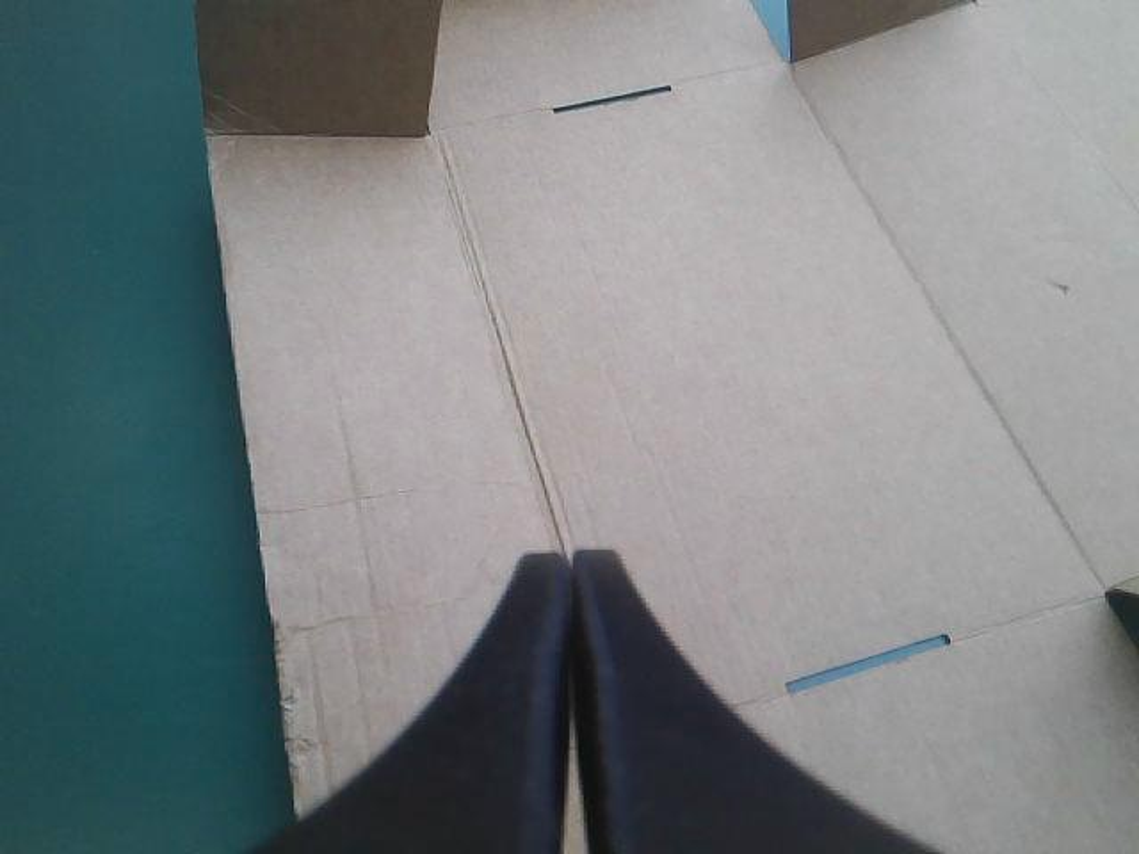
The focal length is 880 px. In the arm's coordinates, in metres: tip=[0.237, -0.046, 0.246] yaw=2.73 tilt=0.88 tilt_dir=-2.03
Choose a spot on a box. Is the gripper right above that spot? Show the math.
Box: at (714, 356)
Where the gripper would land: (545, 764)
Offset right in the picture: about 0.066 m
Offset up in the picture: about 0.139 m
Picture right, in the arm's axes = (cos(yaw), sin(yaw)) = (cos(2.73), sin(2.73)) = (-0.916, 0.400)
Picture up, in the arm's axes = (-sin(yaw), cos(yaw)) = (-0.400, -0.916)
Move = offset right * picture right + offset up * picture up = 0.066 * (-0.916, 0.400) + 0.139 * (-0.400, -0.916) = (-0.116, -0.101) m
Goal = tip + move = (0.237, -0.046) + (-0.116, -0.101) = (0.121, -0.147) m
Distance to move = sqrt((-0.116)^2 + (-0.101)^2) = 0.154 m
Lined up (within 0.02 m)? 0.154 >= 0.02, so no
